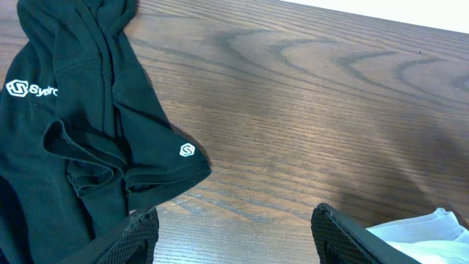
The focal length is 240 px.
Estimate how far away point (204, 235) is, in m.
0.29
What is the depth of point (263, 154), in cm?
32.3
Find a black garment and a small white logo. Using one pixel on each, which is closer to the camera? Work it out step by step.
Black garment: pixel (98, 161), depth ≈ 25.9 cm
Small white logo: pixel (18, 88), depth ≈ 29.4 cm
Compare the depths: 25.9 < 29.4
Closer: black garment
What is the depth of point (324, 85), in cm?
36.3
